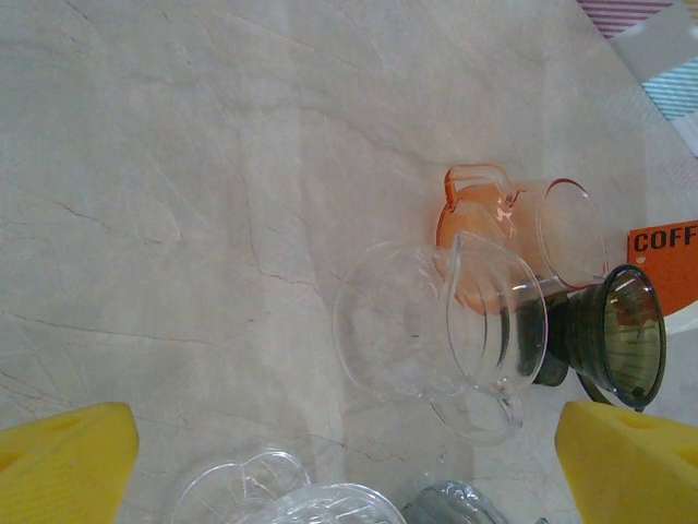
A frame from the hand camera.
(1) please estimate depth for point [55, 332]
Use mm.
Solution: 194 millimeters
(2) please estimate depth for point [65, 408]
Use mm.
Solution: 193 millimeters
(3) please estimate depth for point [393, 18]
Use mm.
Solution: 337 millimeters
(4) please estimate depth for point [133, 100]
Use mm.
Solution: 225 millimeters
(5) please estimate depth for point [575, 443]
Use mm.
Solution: 87 millimeters
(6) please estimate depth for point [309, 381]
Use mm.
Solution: 260 millimeters
